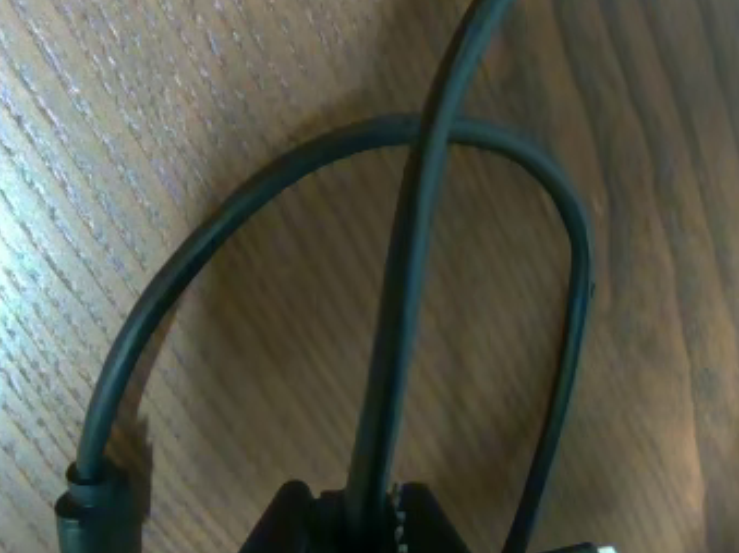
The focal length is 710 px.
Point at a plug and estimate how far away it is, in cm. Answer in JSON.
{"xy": [97, 510], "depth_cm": 13.4}
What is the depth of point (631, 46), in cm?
14.9
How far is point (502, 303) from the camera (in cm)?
15.5
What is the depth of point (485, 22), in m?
0.14
